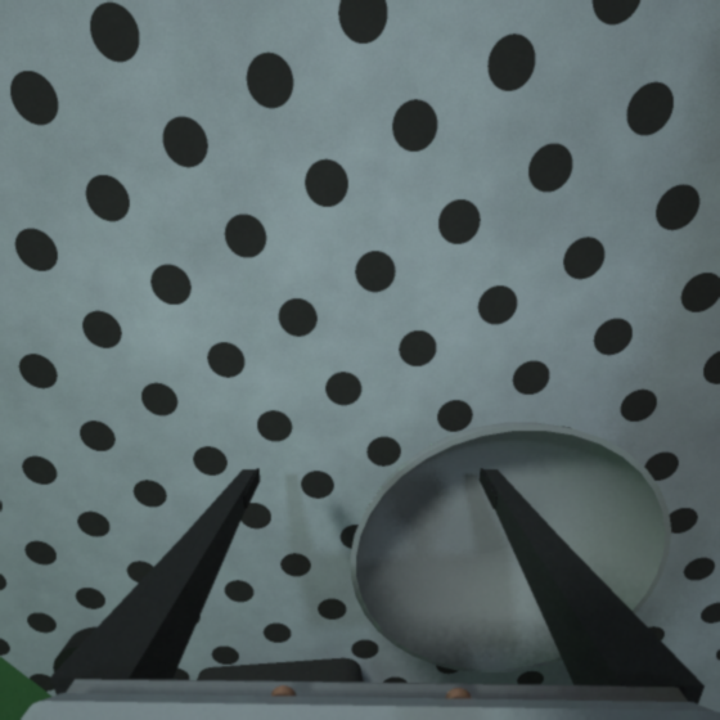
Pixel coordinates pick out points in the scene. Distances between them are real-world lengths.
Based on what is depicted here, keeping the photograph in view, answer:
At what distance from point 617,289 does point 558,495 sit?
0.13 metres

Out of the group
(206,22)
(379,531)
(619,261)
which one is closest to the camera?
(206,22)

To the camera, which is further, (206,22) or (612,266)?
(612,266)

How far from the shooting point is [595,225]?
0.18 m

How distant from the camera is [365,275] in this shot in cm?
18.7

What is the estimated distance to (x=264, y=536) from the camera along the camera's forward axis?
9.43 inches

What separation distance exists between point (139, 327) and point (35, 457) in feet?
0.38

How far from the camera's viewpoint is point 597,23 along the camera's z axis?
0.505 ft

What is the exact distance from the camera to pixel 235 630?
26.7cm

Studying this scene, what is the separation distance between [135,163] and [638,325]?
0.891 feet

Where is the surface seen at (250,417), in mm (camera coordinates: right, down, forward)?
(-65, 34, 212)

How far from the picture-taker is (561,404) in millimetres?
209

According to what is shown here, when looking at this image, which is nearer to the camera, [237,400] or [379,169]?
[379,169]

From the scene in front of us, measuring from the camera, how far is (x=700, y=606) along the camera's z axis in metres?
0.26

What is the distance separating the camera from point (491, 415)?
0.21 m

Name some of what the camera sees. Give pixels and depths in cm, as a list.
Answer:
- bowl [464, 559]: 24.0 cm

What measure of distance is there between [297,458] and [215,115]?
0.607 ft

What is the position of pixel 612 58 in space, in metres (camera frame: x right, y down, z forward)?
(0.112, -0.134, 0.158)
